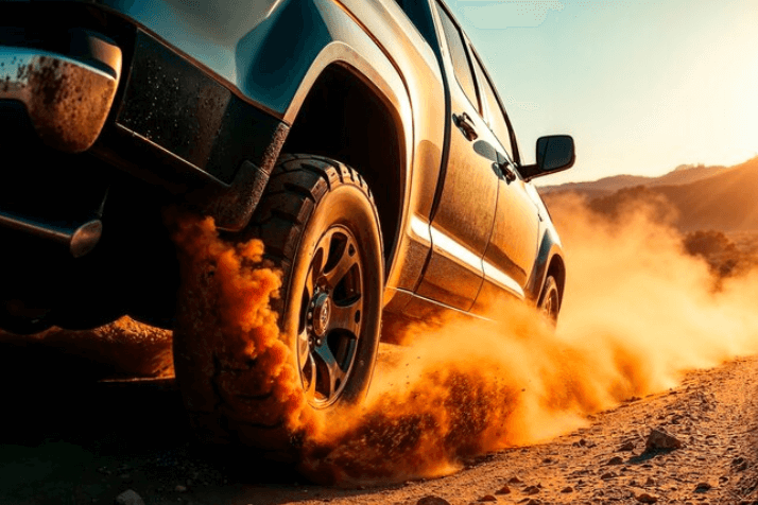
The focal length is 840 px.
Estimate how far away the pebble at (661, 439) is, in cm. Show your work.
Endpoints: (644, 444), (681, 442)
Real size ≈ 14.9 cm
Size in the image = √((681 - 644)² + (444 - 442)²) = 37 px
Depth = focal length × real size / size in the image = 840 × 14.9 / 37 = 338.3 cm
